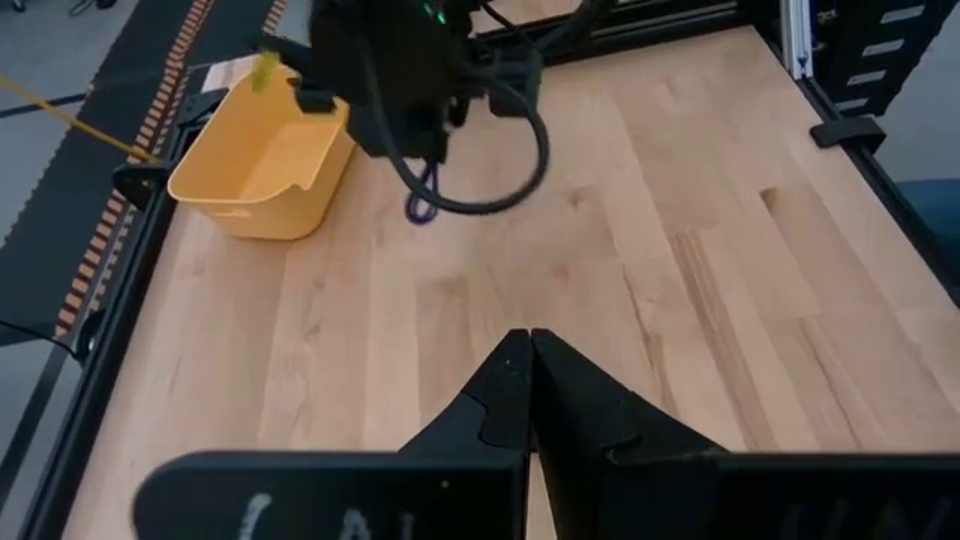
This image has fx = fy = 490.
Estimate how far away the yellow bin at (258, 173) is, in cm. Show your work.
Physical size ≈ 16.2 cm
Opposite edges: (210, 119), (331, 197)
Size in pixels = √((331 − 210)² + (197 − 119)²) = 144 px
Distance = focal length × physical size / size in pixels = 490 × 16.2 / 144 = 55.1 cm
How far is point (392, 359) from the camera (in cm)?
41.8
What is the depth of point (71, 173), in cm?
206.2
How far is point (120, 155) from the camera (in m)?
2.07
